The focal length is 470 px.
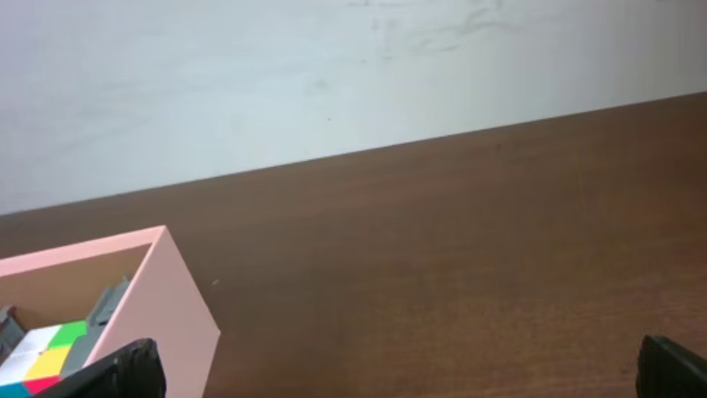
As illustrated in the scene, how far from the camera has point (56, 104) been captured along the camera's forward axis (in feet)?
2.001

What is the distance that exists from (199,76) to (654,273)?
0.526 meters

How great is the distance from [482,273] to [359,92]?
30.6 cm

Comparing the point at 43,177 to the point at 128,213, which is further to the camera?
the point at 43,177

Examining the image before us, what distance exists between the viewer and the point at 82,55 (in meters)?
0.579

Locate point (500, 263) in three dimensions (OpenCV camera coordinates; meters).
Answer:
(0.120, 0.052, 0.371)

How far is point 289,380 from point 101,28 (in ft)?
1.558

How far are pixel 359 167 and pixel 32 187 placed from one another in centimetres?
46.0

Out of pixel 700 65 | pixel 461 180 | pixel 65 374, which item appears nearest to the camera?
pixel 65 374

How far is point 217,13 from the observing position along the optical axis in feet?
1.796

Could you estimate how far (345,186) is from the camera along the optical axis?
0.547 metres

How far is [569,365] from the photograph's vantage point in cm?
27.6

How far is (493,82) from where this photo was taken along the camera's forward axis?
1.866ft

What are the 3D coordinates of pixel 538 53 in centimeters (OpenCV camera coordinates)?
(22.5, -17.7, 54.8)

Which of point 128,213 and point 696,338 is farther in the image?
point 128,213

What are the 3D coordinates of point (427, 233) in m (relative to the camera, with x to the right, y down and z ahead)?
(0.069, 0.032, 0.430)

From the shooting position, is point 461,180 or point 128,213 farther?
point 128,213

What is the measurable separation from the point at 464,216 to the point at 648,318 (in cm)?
18.3

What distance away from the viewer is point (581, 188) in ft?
1.424

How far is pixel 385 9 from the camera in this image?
53.5 centimetres

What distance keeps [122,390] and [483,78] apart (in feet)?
1.810

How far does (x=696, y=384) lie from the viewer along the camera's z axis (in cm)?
6.8

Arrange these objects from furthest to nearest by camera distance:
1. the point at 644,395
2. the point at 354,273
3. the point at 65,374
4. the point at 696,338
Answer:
the point at 354,273
the point at 65,374
the point at 696,338
the point at 644,395
